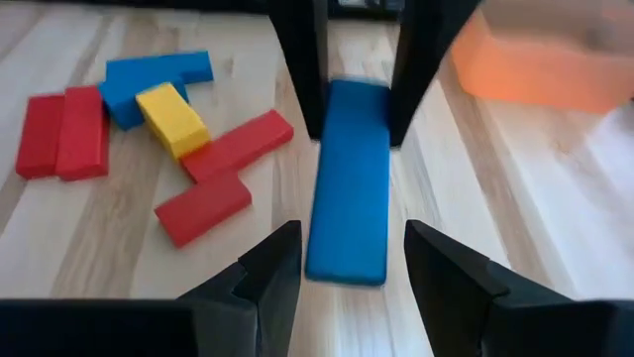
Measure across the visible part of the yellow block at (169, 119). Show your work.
Real size: about 3.2 cm
Endpoints: (154, 130), (189, 107)
Apparent size = sqrt((189 - 154)^2 + (130 - 107)^2) = 42 px
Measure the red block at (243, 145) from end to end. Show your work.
Real size: about 8.8 cm
Endpoints: (189, 175), (286, 122)
Apparent size = sqrt((286 - 189)^2 + (175 - 122)^2) = 111 px
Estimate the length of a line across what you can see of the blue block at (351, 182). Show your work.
Real size: about 2.3 cm
Endpoints: (317, 178), (388, 187)
Apparent size = sqrt((388 - 317)^2 + (187 - 178)^2) = 72 px
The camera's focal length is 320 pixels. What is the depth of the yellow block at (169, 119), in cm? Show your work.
Distance from the camera = focal length * real size / apparent size = 320 * 3.2 / 42 = 24.4 cm
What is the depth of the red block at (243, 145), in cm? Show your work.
Distance from the camera = focal length * real size / apparent size = 320 * 8.8 / 111 = 25.4 cm
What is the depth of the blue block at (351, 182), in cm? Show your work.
Distance from the camera = focal length * real size / apparent size = 320 * 2.3 / 72 = 10.2 cm
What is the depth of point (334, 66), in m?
0.343
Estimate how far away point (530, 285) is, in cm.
6.4
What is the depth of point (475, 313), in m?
0.064
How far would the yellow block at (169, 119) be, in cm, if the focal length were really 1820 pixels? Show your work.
Distance from the camera = focal length * real size / apparent size = 1820 * 3.2 / 42 = 138.7 cm
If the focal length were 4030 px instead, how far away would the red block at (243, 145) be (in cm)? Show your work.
Distance from the camera = focal length * real size / apparent size = 4030 * 8.8 / 111 = 319.5 cm
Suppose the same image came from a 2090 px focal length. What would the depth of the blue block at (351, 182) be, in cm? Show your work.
Distance from the camera = focal length * real size / apparent size = 2090 * 2.3 / 72 = 66.8 cm
